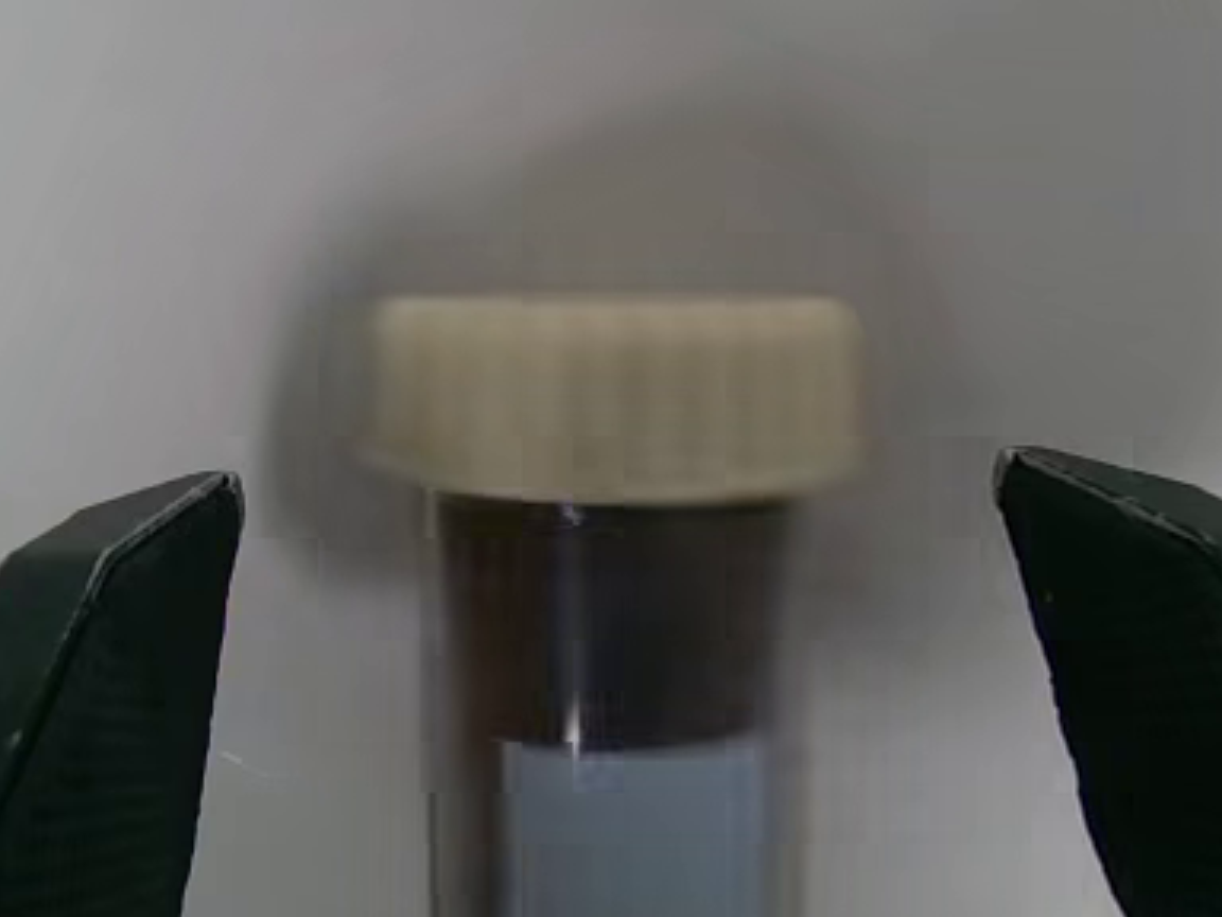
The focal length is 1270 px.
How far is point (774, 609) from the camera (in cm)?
9.4
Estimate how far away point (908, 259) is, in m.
0.11
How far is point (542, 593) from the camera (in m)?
0.09
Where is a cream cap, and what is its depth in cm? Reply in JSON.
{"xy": [618, 399], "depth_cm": 8.3}
